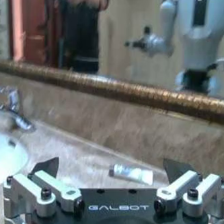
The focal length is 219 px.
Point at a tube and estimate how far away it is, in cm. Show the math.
Pixel: (130, 174)
Endpoints: (109, 169), (152, 178)
Size in pixels = sqrt((152 - 109)^2 + (178 - 169)^2) = 44 px
Physical size ≈ 11.9 cm
Distance = focal length * physical size / size in pixels = 219 * 11.9 / 44 = 59.2 cm
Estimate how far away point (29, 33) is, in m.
2.88
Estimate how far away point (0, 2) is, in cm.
181.5
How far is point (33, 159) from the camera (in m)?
0.67
